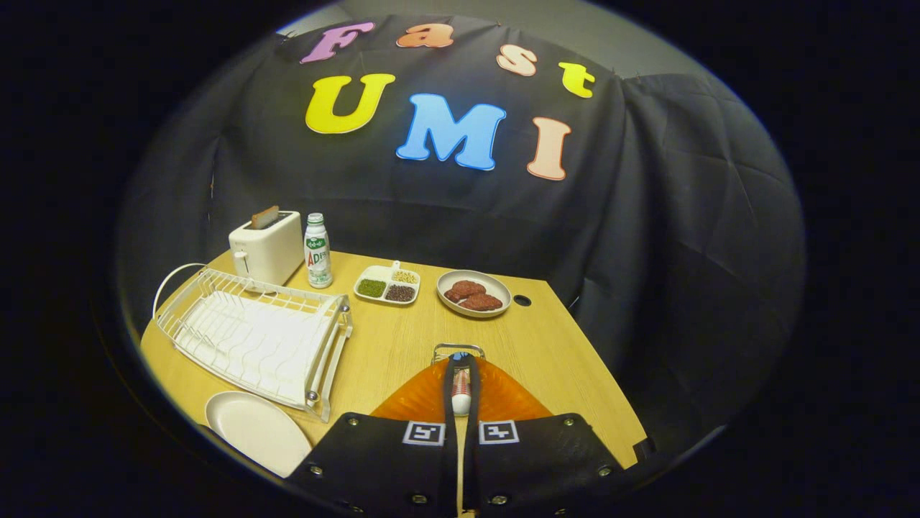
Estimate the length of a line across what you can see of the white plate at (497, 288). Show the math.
True size ≈ 19.3 cm
Edge pixels: (437, 283), (510, 305)
Size in the image = √((510 − 437)² + (305 − 283)²) = 76 px
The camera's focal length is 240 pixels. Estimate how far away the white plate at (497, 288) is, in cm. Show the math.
Distance from the camera = focal length × true size ÷ size in the image = 240 × 19.3 ÷ 76 = 60.9 cm
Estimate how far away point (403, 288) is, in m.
0.55
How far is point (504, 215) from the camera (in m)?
0.82
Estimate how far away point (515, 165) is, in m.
0.74
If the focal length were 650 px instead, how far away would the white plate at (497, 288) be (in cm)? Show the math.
Distance from the camera = focal length × true size ÷ size in the image = 650 × 19.3 ÷ 76 = 165.1 cm
